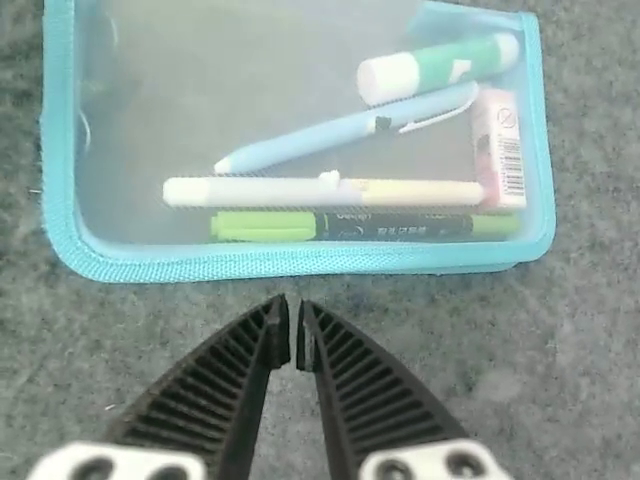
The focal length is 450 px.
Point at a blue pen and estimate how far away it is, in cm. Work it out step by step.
Location: (350, 129)
Edges: (343, 116), (350, 142)
Size in the image = sqrt((350 - 343)**2 + (142 - 116)**2) = 27 px
Real size ~ 1.3 cm
Depth = focal length * real size / size in the image = 450 * 1.3 / 27 = 21.7 cm
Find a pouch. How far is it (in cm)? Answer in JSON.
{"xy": [249, 119], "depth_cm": 20.1}
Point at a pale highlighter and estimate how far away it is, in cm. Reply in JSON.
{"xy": [320, 189], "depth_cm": 19.2}
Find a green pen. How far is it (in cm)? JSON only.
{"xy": [350, 225], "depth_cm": 19.2}
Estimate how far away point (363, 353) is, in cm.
10.6
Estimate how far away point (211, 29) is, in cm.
20.4
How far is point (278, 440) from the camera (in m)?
0.175
